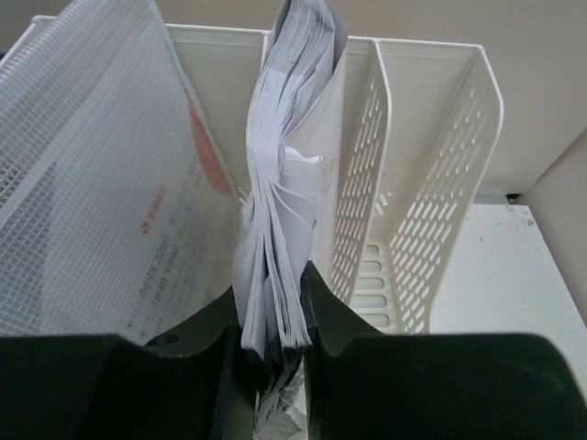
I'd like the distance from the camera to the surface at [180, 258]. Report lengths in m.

0.261 m.

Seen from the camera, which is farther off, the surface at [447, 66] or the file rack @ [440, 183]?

The file rack @ [440, 183].

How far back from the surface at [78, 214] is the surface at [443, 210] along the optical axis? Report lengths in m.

0.148 m.

